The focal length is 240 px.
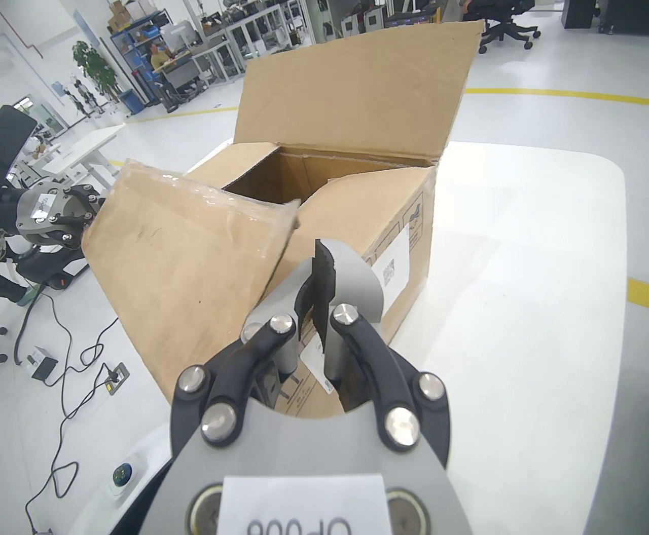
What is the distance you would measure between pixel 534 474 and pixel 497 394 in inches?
2.55

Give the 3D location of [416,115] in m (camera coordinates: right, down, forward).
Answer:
(0.085, -0.123, 0.200)

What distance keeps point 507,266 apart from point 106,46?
6.761 meters

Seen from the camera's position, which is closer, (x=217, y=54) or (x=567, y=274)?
(x=567, y=274)

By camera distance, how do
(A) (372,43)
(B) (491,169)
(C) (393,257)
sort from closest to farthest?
(C) (393,257), (A) (372,43), (B) (491,169)

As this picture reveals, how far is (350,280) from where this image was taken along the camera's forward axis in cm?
9.9

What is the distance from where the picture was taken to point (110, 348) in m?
1.208

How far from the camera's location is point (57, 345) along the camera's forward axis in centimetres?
133.9

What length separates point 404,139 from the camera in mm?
207

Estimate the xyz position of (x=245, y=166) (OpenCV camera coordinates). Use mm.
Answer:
(-82, -109, 281)

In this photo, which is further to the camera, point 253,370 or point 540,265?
point 540,265

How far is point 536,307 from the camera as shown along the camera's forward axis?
9.74 inches

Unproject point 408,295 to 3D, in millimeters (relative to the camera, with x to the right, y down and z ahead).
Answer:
(98, 38, 257)

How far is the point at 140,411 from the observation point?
948mm

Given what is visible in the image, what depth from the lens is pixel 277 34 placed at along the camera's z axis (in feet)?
13.694

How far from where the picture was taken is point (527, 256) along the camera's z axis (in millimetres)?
282

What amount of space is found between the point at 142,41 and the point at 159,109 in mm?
1139

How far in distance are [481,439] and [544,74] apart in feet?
8.527

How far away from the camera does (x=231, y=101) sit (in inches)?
138.17

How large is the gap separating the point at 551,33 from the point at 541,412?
3652mm

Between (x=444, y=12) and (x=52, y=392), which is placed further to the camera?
(x=444, y=12)

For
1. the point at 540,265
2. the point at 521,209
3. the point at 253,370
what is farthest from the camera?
the point at 521,209

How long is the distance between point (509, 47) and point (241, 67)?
13.916 feet
